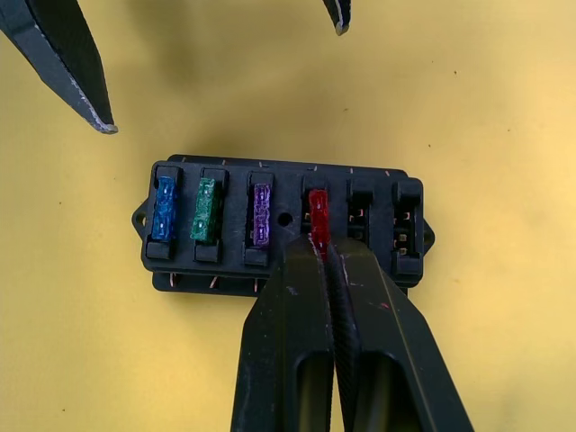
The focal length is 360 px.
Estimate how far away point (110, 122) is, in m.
0.105
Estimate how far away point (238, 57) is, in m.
0.150
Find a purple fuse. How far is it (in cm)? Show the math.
Location: (261, 236)
Endpoints: (261, 246), (262, 184)
Size in pixels = √((262 - 261)² + (246 - 184)²) = 62 px
Real size ≈ 2.0 cm
Depth = focal length × real size / size in pixels = 360 × 2.0 / 62 = 11.6 cm
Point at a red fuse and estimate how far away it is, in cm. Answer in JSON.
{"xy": [319, 195], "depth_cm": 11.1}
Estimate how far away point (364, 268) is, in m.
0.074
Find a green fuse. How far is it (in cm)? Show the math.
Location: (207, 200)
Endpoints: (201, 241), (211, 179)
Size in pixels = √((211 - 201)² + (241 - 179)²) = 63 px
Real size ≈ 1.9 cm
Depth = focal length × real size / size in pixels = 360 × 1.9 / 63 = 10.9 cm
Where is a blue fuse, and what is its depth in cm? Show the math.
Location: (165, 209)
Endpoints: (161, 240), (168, 177)
Size in pixels = √((168 - 161)² + (240 - 177)²) = 63 px
Real size ≈ 2.0 cm
Depth = focal length × real size / size in pixels = 360 × 2.0 / 63 = 11.4 cm
